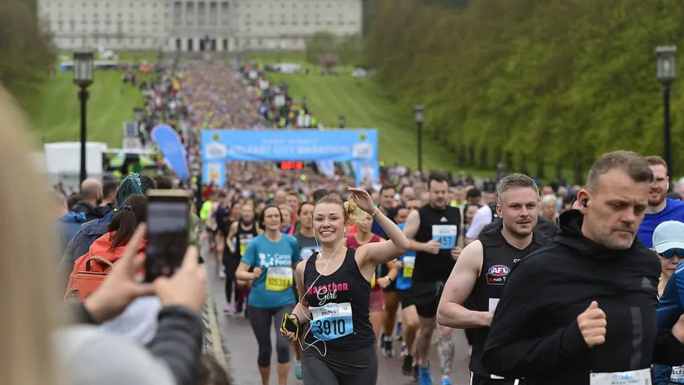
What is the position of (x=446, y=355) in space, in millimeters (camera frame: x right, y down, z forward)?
(998, 1559, 10539)

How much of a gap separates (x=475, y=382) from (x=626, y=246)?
221cm

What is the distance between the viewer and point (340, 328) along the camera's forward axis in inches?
276

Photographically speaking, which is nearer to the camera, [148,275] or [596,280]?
[148,275]

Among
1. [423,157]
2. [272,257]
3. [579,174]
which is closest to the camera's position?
[272,257]

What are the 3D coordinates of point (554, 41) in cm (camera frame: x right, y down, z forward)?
(878, -625, 4556)

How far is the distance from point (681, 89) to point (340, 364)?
29.0m

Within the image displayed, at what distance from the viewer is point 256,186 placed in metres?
31.8

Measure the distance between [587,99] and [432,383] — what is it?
1193 inches

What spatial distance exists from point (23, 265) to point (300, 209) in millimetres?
10272

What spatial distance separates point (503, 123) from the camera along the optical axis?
52.1 m

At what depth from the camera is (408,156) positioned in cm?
7238

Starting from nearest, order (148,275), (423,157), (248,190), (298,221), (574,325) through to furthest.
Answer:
(148,275) → (574,325) → (298,221) → (248,190) → (423,157)

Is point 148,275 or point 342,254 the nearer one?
point 148,275

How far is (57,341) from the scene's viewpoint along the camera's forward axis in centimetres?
196

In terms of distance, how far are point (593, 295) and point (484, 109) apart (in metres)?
52.3

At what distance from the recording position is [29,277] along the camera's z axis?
1.88 m

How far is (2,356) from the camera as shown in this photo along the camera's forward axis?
182 cm

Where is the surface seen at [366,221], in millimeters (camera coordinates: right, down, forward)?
(227, 271, 10281)

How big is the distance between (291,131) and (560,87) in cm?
1483

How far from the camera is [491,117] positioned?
176 feet

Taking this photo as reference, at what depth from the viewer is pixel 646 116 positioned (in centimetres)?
3641

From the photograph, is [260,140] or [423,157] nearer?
[260,140]
